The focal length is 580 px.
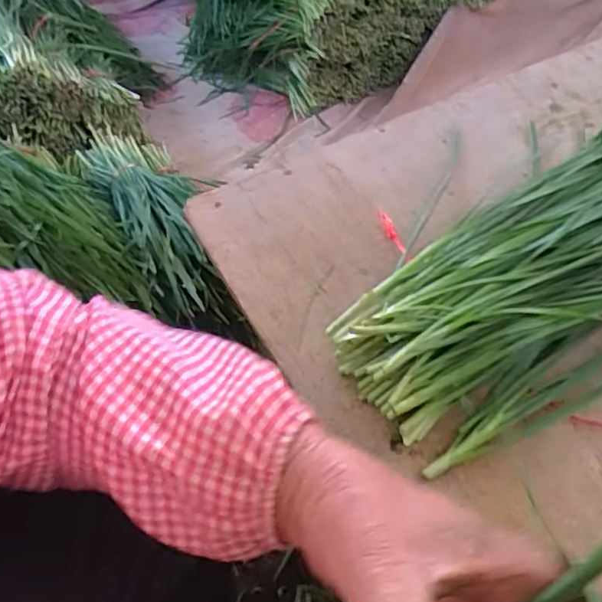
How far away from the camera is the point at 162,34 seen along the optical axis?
151.3 centimetres

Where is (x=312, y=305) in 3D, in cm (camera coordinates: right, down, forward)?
(1.0, 0.3, 47.8)

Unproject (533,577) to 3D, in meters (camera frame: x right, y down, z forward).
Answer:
(0.079, 0.092, 0.208)

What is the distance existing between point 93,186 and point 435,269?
2.321 feet

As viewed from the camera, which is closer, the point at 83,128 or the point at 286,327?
the point at 286,327

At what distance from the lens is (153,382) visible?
263mm

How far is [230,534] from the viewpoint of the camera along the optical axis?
10.22 inches

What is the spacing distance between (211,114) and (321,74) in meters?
0.28

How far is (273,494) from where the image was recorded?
9.57 inches

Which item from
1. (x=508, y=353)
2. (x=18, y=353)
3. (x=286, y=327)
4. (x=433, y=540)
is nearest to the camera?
(x=433, y=540)

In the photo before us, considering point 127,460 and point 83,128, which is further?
point 83,128

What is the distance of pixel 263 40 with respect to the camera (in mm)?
1227

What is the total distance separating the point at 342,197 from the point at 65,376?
13.64 inches

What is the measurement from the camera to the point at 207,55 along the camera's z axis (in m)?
1.36

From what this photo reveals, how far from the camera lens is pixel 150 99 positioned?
4.116 ft

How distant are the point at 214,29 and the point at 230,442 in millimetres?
1315

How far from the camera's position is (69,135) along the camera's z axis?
41.47 inches

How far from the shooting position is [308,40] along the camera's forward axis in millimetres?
1120

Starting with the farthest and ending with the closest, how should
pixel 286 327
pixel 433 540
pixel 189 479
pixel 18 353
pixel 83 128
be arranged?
pixel 83 128 > pixel 286 327 > pixel 18 353 > pixel 189 479 > pixel 433 540

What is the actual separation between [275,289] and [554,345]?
0.715ft

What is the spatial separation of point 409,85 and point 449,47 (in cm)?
12.3

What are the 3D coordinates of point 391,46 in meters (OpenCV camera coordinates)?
(0.195, -0.545, 1.189)
